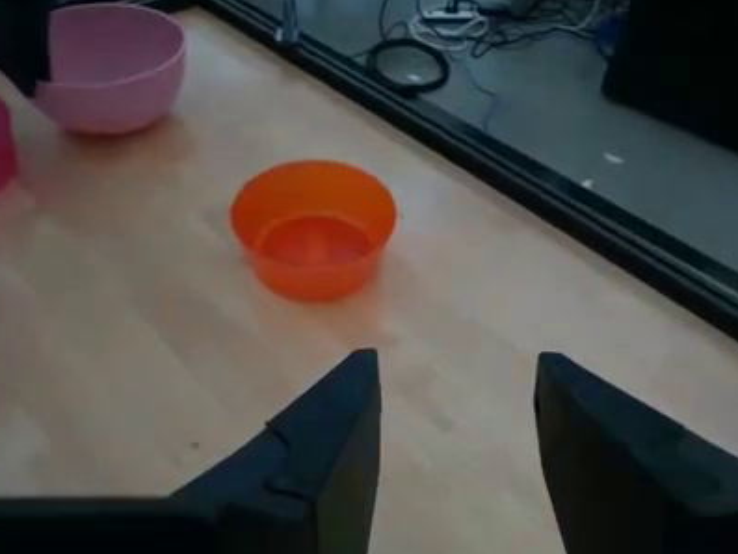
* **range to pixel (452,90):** 2069 mm
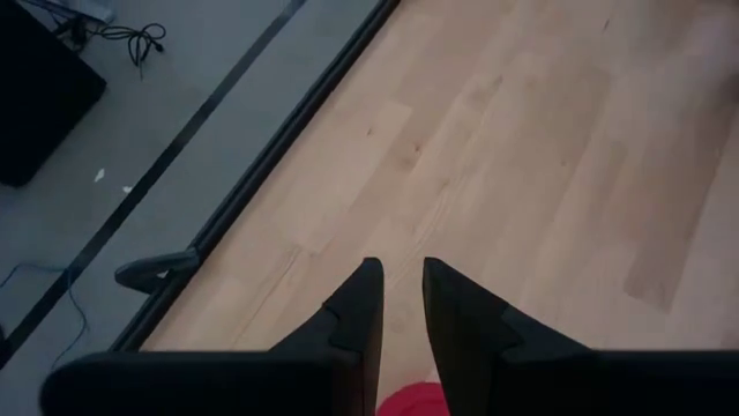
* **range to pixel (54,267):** 1414 mm
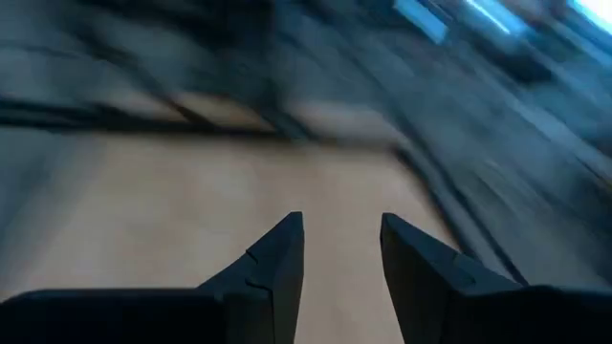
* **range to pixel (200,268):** 442 mm
